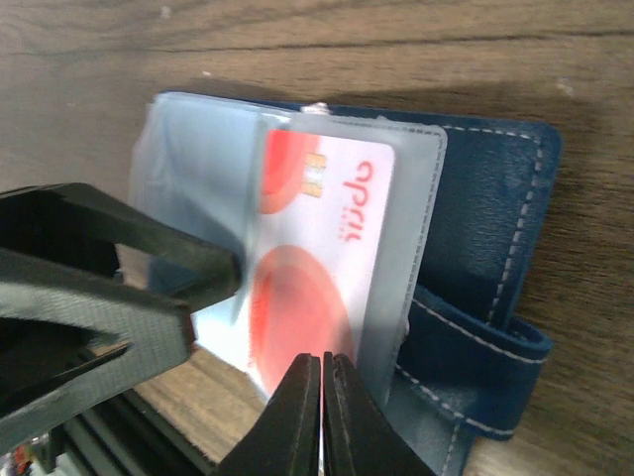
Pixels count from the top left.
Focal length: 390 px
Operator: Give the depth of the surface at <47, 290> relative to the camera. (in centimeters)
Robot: 9.1 centimeters
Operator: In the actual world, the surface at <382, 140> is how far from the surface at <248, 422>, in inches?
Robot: 5.1 inches
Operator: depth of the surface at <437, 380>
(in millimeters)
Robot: 85 millimeters
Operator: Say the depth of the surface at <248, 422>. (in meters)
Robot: 0.159 meters
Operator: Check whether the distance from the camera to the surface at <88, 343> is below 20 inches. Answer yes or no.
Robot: yes
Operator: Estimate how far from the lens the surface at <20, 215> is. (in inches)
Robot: 5.3 inches
